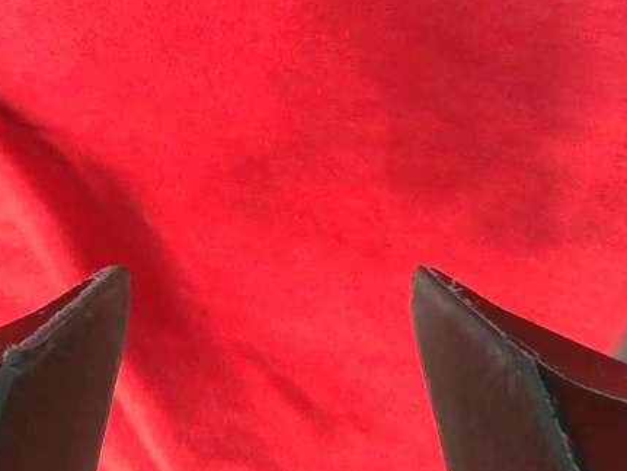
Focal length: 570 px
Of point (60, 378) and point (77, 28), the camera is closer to point (60, 378).
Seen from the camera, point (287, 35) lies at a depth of 15.6cm.
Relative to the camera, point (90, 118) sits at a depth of 17.0cm.
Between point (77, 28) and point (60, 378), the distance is 10.9cm.
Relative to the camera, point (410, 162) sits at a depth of 16.5cm.
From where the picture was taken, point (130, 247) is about 18.6cm away.
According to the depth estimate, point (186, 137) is 17.0cm from the camera.
